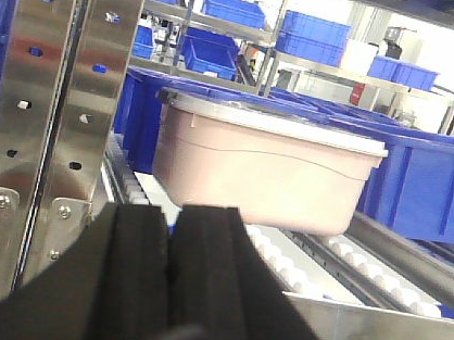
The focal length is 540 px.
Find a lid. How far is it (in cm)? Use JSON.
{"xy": [249, 114], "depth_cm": 63.1}
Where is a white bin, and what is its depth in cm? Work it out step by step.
Location: (294, 174)
Opposite edges: (159, 141), (359, 191)
Apparent span = sqrt((359 - 159)^2 + (191 - 141)^2) = 206 px
Real span: about 28.4 cm
Distance from the camera = focal length * real span / apparent span = 540 * 28.4 / 206 = 74.4 cm
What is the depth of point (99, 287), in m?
0.08
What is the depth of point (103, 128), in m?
0.50
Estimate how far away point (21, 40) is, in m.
0.45
